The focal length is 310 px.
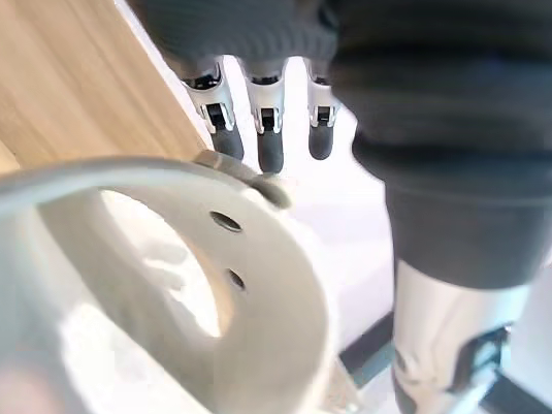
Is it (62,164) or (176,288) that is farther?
(176,288)

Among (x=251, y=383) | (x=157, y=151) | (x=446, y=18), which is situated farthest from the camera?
(x=157, y=151)

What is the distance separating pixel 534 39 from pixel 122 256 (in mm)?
145

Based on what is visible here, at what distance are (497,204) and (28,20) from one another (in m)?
0.162

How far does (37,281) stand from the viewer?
0.144 metres

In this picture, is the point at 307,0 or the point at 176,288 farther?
the point at 176,288

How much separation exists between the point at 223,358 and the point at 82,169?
9.7cm

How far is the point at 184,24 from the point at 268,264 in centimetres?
7.1

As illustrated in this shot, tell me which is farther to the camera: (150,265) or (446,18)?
(150,265)

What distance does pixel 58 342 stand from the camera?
0.153m

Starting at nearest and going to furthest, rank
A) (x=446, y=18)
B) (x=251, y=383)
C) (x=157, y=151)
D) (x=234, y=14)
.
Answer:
(x=446, y=18)
(x=234, y=14)
(x=251, y=383)
(x=157, y=151)

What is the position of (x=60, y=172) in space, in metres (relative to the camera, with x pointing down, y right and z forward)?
(-0.008, -0.051, 0.076)

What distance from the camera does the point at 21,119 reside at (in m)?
0.142

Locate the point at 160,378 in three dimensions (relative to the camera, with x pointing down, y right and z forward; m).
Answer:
(0.078, -0.053, 0.143)

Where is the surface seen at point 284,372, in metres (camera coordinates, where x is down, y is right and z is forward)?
(0.051, 0.003, 0.096)

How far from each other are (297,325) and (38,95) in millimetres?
141

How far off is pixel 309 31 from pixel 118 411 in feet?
0.549

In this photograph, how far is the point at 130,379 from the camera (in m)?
0.150

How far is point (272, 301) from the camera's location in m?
0.112

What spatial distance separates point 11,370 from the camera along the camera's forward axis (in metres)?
0.140

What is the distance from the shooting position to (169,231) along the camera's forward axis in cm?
14.0

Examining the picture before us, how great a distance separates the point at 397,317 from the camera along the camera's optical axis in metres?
0.060

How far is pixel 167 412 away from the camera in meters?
0.125
